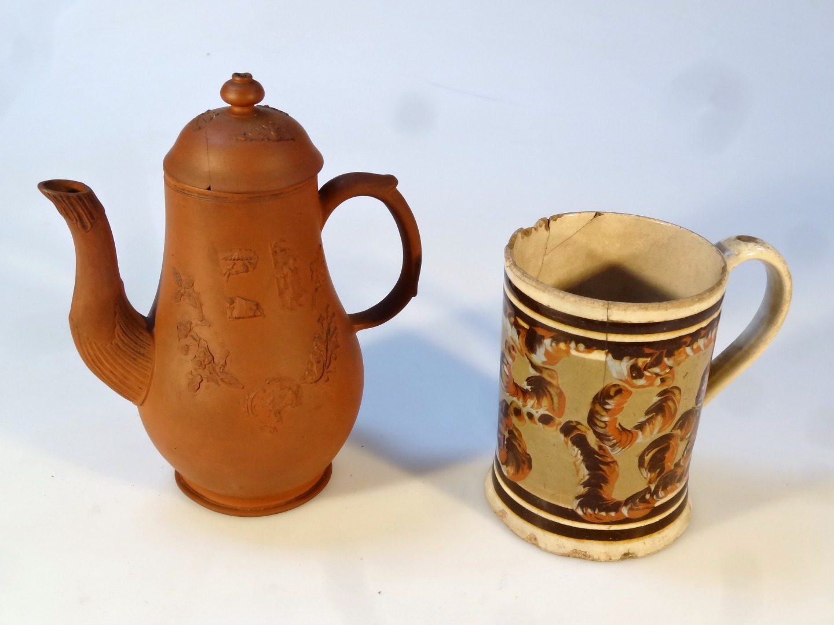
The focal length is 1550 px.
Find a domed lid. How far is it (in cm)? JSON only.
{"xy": [242, 145], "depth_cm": 71.3}
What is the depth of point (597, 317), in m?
0.709
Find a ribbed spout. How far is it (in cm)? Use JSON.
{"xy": [102, 297], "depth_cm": 74.1}
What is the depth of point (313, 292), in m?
0.751
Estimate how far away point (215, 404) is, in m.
0.746
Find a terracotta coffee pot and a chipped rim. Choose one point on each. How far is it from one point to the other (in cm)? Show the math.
Terracotta coffee pot: at (235, 307), depth ≈ 73.3 cm
Chipped rim: at (612, 306), depth ≈ 70.4 cm
Difference in the image plane ≈ 17.4 cm
Depth difference = 73.3 - 70.4 = 2.9 cm
Distance = √(difference in the image plane² + depth difference²) = √(17.4² + 2.9²) = 17.6 cm
